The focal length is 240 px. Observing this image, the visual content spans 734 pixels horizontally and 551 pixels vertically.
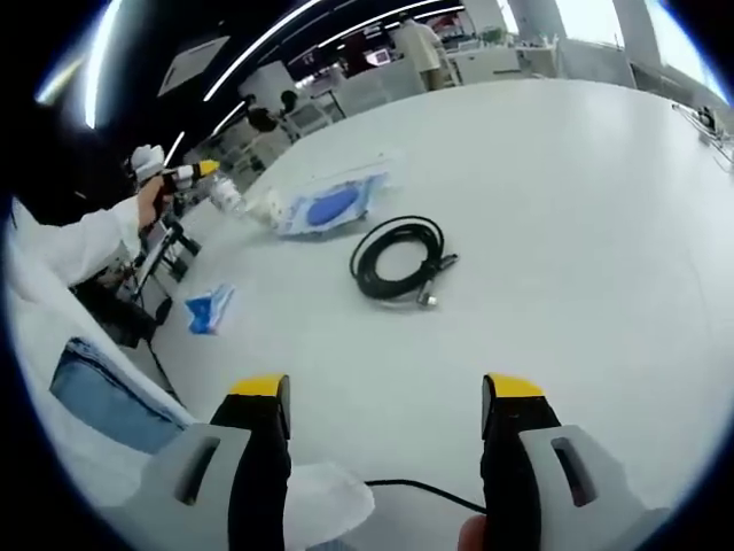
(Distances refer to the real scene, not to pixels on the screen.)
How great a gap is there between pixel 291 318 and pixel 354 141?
21.98 inches

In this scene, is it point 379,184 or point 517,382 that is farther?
point 379,184

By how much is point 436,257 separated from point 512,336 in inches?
4.09

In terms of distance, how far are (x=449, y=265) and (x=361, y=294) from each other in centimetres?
9.9

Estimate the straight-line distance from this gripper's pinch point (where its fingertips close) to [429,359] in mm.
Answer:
71

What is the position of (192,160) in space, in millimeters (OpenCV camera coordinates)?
(-4233, -2428, 3809)

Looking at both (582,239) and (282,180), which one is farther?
(282,180)

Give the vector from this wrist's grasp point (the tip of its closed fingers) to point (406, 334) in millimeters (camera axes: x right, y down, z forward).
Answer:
(12, 5, 86)

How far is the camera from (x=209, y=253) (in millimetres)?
645

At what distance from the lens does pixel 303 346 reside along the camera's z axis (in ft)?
0.834

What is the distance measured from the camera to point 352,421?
0.585 feet

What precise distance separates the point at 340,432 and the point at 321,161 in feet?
2.204

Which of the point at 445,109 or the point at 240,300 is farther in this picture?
the point at 445,109

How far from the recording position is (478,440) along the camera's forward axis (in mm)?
131

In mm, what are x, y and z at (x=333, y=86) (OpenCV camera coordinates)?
(-713, -2722, 2845)

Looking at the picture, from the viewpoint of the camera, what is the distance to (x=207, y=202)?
1.819 meters

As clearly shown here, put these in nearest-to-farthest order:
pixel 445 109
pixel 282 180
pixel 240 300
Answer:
pixel 240 300 < pixel 445 109 < pixel 282 180

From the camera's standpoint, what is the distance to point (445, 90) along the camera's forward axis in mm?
727

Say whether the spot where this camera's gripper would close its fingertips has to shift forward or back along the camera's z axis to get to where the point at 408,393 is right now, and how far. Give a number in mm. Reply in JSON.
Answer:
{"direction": "forward", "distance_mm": 50}

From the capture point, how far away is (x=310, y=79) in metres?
2.720

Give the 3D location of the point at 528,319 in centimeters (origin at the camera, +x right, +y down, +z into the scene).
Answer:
(12.2, 4.2, 17.1)

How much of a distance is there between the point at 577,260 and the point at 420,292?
0.161 metres

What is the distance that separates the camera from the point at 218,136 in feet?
12.624

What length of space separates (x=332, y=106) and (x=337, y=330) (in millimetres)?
3580

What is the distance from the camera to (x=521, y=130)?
1.150ft

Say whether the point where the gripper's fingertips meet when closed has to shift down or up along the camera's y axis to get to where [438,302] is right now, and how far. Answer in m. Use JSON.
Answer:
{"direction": "up", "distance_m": 0.024}

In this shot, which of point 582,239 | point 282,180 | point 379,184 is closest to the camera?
point 582,239
